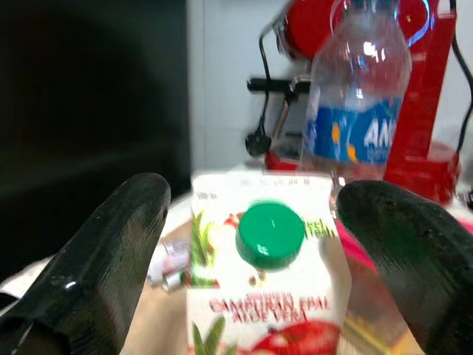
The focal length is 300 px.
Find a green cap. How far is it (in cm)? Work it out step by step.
Location: (271, 229)
Edge pixels: (262, 268), (278, 203)
Size in pixels = √((278 - 262)² + (268 - 203)²) = 67 px
Real size ≈ 2.6 cm
Depth = focal length × real size / size in pixels = 300 × 2.6 / 67 = 11.6 cm
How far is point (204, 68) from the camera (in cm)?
64.2
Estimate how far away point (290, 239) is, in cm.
11.4
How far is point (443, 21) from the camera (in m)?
0.335
